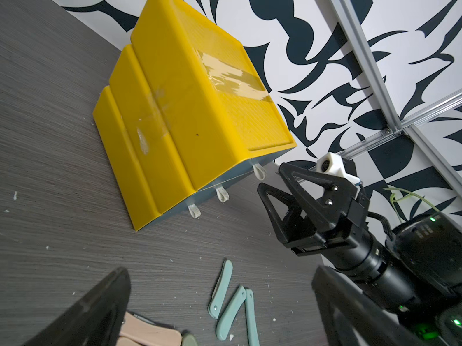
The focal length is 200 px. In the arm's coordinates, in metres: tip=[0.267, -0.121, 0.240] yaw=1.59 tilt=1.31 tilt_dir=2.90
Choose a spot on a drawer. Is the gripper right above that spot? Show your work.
Drawer: at (191, 121)
Spot straight below the gripper: (80, 323)
Error right in the picture ≈ -0.009 m (as if seen from straight overhead; perspective puts the point's pixel right of the landing spot)
Error up in the picture ≈ 0.145 m
Picture right, in the arm's axes = (cos(yaw), sin(yaw)) = (cos(1.59), sin(1.59)) = (-0.019, 1.000)
Picture up, in the arm's axes = (-sin(yaw), cos(yaw)) = (-1.000, -0.019)
Move = error right × picture right + error up × picture up = -0.009 × (-0.019, 1.000) + 0.145 × (-1.000, -0.019) = (-0.145, -0.012) m
New position = tip + move = (0.267, -0.121) + (-0.145, -0.012) = (0.122, -0.133) m
Distance to move = √((-0.145)² + (-0.012)²) = 0.145 m
Lined up (within 0.02 m)? 0.145 ≥ 0.02, so no
